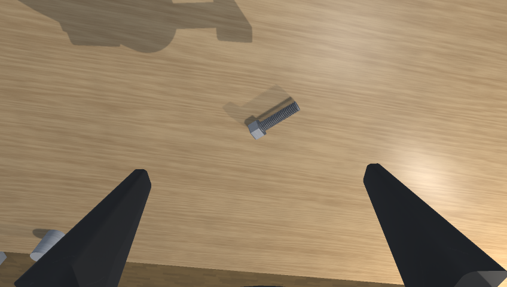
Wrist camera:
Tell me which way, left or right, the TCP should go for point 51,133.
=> left
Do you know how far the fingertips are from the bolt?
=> around 153 mm
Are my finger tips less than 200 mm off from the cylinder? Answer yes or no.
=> no
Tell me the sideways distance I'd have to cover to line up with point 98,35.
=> left by 145 mm
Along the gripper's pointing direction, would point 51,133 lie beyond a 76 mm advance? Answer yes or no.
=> yes
